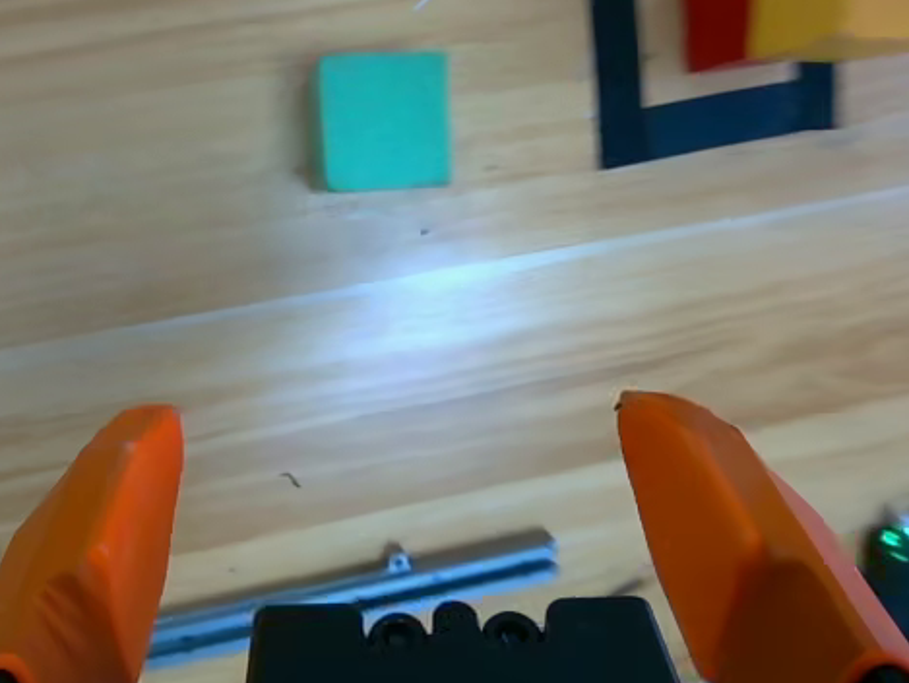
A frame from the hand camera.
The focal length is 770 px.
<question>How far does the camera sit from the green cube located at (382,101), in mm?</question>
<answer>About 233 millimetres.</answer>
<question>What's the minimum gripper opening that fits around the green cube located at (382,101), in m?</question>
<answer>About 0.040 metres.</answer>
